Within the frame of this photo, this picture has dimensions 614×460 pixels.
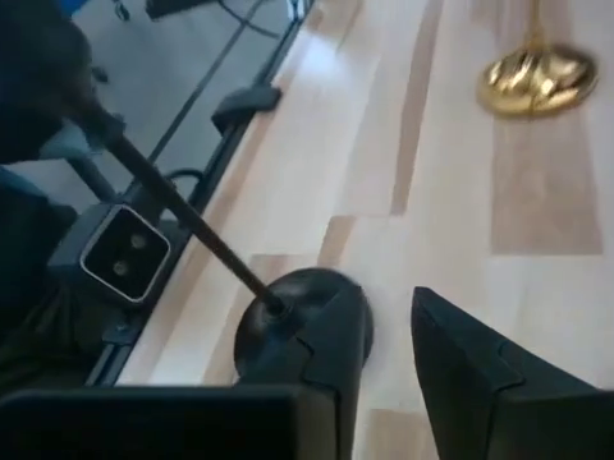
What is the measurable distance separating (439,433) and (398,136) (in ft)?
0.661

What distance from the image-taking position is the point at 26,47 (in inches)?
4.03

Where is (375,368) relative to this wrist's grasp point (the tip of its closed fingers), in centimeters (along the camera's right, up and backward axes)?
(0.7, -3.8, -6.3)

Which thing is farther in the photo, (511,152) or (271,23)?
(271,23)

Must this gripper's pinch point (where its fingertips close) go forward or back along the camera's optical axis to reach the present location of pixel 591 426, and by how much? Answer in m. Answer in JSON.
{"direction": "back", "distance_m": 0.071}

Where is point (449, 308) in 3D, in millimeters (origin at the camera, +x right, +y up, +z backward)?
(30, -17, -86)

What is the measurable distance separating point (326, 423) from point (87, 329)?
59.1 cm

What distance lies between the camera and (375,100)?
11.27 inches

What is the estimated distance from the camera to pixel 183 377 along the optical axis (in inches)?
8.24

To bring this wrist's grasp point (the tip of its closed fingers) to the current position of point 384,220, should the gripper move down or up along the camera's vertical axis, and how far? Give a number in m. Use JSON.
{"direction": "up", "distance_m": 0.024}

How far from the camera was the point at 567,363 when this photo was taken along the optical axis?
14.0 centimetres

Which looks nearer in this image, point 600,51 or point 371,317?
point 371,317

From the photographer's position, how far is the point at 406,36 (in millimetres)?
323

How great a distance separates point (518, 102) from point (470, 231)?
89 millimetres

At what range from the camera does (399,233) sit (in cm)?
20.8

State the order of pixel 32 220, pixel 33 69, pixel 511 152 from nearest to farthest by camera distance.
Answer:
pixel 33 69 → pixel 511 152 → pixel 32 220

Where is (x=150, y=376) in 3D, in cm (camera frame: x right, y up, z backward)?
(-7.8, -7.4, -21.8)

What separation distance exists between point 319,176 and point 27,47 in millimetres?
174

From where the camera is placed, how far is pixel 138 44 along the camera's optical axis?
10.548 feet

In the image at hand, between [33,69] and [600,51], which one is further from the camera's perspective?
[600,51]

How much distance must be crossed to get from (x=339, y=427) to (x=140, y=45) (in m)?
3.630

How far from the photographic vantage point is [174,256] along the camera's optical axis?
26.5 cm

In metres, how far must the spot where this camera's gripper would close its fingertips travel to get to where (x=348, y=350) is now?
0.039

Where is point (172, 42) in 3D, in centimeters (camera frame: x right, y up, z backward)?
(-91.3, 128.4, -296.2)

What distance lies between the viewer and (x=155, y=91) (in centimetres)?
253.1

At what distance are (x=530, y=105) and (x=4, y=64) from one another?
22.6 cm

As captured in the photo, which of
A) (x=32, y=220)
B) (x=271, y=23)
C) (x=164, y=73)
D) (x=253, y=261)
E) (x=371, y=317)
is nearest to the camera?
(x=371, y=317)
